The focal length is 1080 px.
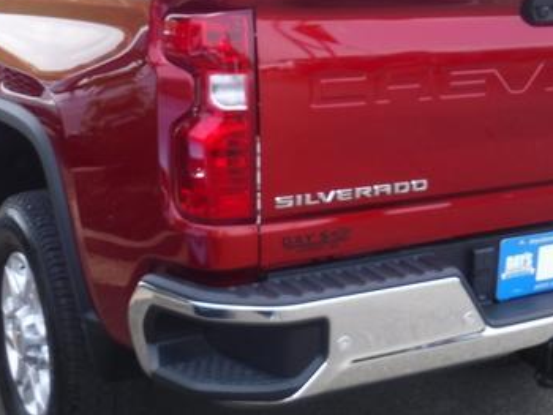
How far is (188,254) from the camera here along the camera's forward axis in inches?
98.6

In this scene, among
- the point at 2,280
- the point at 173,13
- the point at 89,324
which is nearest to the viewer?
the point at 173,13

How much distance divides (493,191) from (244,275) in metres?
0.72

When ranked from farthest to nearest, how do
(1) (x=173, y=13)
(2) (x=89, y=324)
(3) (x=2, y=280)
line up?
(3) (x=2, y=280) > (2) (x=89, y=324) > (1) (x=173, y=13)

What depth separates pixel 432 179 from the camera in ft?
8.78

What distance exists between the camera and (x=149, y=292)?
8.45 feet

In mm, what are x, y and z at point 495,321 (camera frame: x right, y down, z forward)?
(555, 288, 2744)

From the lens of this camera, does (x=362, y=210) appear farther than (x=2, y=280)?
No

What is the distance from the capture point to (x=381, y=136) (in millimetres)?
2559

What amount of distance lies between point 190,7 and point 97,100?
0.43m

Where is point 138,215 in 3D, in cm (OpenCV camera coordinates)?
(-33, 2, 262)

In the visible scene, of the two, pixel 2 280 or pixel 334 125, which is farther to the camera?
pixel 2 280

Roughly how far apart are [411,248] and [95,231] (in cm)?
81

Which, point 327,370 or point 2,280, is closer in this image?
point 327,370

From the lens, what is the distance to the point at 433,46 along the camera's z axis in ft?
8.49

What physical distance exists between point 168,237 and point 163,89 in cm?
35

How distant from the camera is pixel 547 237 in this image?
290 cm

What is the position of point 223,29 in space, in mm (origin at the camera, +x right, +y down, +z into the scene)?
(-117, -395, 2375)

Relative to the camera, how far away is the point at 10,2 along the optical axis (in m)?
3.29

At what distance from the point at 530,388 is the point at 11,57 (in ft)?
7.12

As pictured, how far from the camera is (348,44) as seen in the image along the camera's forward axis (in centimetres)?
248

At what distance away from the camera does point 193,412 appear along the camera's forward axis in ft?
12.4

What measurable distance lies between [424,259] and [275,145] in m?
0.52
